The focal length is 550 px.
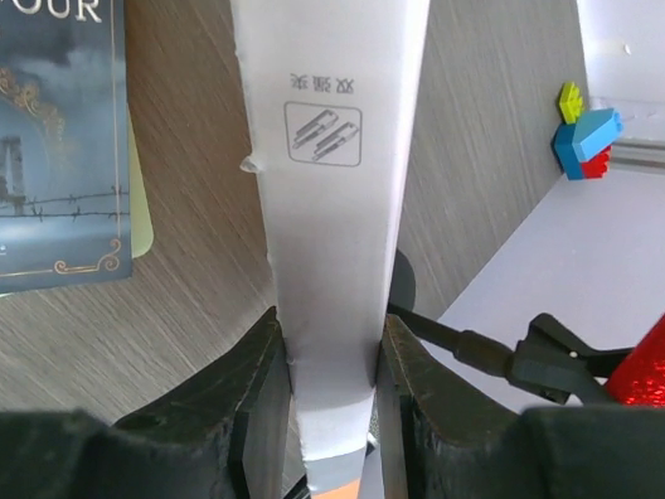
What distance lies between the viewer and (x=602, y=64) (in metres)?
0.649

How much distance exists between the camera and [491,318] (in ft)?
1.901

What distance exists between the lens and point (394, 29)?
0.070 m

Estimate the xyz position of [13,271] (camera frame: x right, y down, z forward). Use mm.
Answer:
(-160, 11, 273)

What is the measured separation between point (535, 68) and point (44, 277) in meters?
0.509

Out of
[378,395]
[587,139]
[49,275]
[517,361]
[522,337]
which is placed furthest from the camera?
[587,139]

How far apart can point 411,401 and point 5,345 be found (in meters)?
0.291

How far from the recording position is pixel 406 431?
7.6 centimetres

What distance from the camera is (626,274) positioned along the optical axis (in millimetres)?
553

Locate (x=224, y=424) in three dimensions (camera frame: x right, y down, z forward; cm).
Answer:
(-1.4, 2.3, 7.1)

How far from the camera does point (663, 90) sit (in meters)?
0.623

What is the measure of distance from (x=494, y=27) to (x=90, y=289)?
42.1cm

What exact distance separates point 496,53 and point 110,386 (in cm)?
44.4

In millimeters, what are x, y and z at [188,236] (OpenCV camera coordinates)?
(-94, -9, 357)

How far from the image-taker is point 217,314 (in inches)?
15.12

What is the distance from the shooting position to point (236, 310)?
15.51 inches

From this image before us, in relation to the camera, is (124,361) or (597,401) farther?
(124,361)

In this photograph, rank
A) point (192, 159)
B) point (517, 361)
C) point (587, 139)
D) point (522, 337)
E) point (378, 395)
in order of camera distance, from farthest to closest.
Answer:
point (587, 139) → point (522, 337) → point (192, 159) → point (517, 361) → point (378, 395)

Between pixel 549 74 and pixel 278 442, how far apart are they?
23.19 inches

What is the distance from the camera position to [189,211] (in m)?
0.354

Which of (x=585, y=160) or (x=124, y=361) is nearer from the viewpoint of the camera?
(x=124, y=361)

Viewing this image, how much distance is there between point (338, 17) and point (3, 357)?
1.011 feet

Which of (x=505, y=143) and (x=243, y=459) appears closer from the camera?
(x=243, y=459)
